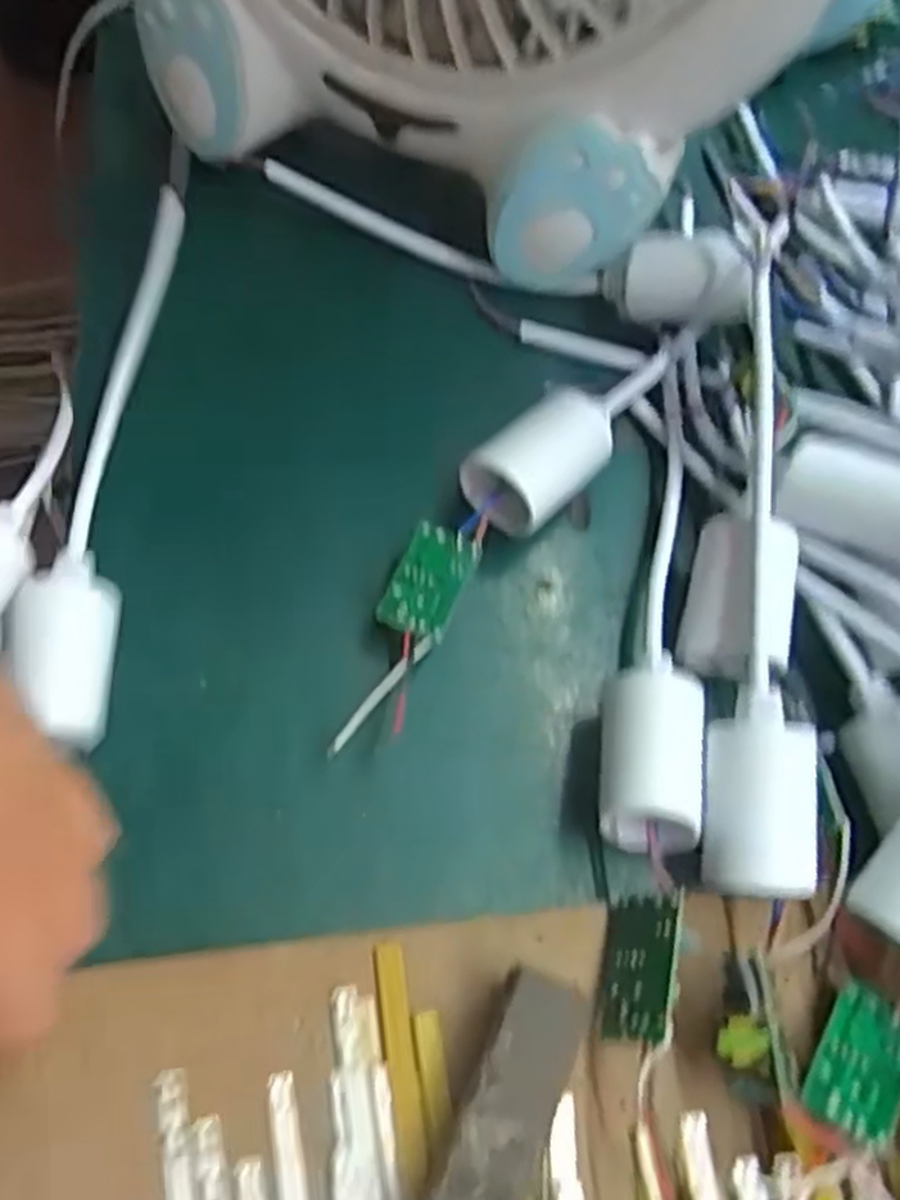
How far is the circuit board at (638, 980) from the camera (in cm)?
23.2
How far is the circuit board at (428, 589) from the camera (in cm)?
27.3
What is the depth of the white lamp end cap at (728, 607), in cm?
26.9
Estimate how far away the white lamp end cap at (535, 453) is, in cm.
28.8
